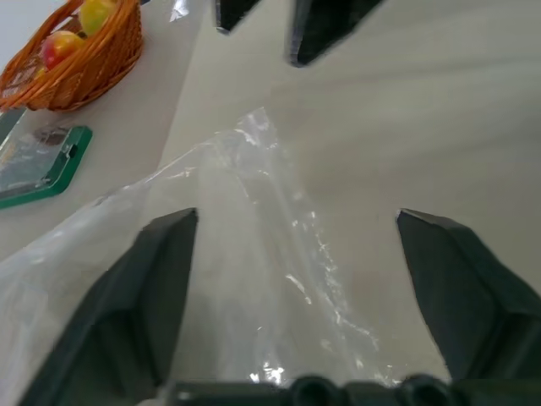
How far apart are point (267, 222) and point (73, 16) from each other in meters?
0.473

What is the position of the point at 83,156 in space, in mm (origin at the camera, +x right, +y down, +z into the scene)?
(-206, -54, 366)

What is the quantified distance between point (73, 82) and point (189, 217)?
1.264 feet

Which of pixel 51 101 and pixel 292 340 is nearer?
pixel 292 340

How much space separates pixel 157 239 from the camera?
7.4 centimetres

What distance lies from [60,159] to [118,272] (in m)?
0.356

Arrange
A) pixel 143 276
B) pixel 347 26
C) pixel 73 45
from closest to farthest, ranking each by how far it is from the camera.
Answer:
pixel 143 276, pixel 347 26, pixel 73 45

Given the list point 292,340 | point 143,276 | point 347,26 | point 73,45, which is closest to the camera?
point 143,276

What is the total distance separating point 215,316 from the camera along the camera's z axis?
0.183m

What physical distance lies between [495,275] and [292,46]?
81 millimetres

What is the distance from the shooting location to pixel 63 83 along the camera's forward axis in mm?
379

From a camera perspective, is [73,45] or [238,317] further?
[73,45]

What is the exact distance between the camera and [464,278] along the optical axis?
0.069 metres

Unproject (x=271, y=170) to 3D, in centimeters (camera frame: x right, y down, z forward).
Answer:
(0.1, -2.3, 22.1)

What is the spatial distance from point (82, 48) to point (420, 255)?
40.8 centimetres

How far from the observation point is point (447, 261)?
2.96 inches

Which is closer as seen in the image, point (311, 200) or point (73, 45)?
point (311, 200)

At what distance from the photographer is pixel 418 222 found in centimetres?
9.0

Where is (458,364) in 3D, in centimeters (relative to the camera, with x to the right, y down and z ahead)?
(4.1, 3.5, 7.2)

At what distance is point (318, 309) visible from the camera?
164mm

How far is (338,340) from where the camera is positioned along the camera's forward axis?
0.153 m

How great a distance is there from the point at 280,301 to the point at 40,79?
0.386 meters

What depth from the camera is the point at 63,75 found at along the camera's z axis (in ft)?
1.213
